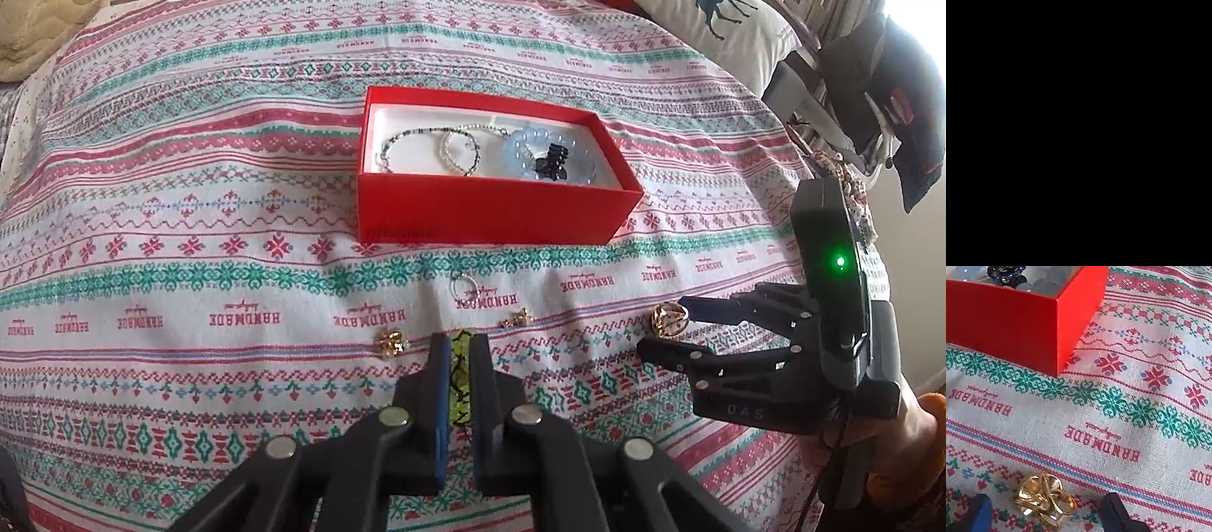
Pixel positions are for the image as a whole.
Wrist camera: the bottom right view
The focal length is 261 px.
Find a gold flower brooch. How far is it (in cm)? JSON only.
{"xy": [1044, 500], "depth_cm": 11.7}
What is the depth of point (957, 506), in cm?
12.2
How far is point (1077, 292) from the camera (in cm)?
11.9
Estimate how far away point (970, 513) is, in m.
0.100
